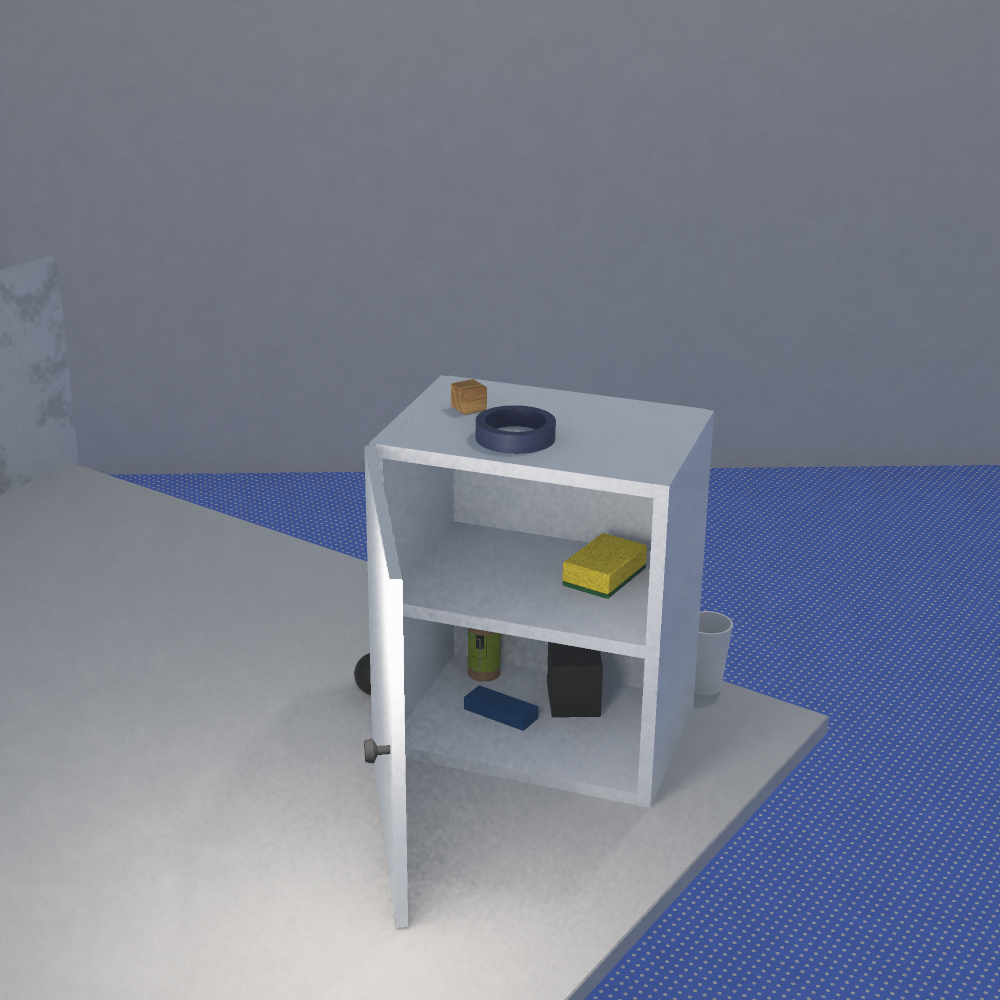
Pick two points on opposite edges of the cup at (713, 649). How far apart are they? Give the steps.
True size ≈ 11.7 cm
Endpoints: (710, 694), (716, 612)
Apparent size = √((716 − 710)² + (694 − 612)²) = 82 px
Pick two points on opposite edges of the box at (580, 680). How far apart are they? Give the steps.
True size ≈ 7.4 cm
Endpoints: (547, 680), (601, 680)
Apparent size = 601 − 547 = 54 px
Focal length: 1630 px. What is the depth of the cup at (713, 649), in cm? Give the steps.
Distance = focal length × true size / apparent size = 1630 × 11.7 / 82 = 232.6 cm
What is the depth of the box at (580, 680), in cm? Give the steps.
Distance = focal length × true size / apparent size = 1630 × 7.4 / 54 = 223.4 cm
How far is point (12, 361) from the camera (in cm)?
287.1
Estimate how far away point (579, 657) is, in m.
2.227
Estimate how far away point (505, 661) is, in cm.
236.7
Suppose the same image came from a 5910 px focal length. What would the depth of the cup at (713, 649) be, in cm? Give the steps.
Distance = focal length × true size / apparent size = 5910 × 11.7 / 82 = 843.3 cm
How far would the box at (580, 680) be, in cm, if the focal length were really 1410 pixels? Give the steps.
Distance = focal length × true size / apparent size = 1410 × 7.4 / 54 = 193.2 cm
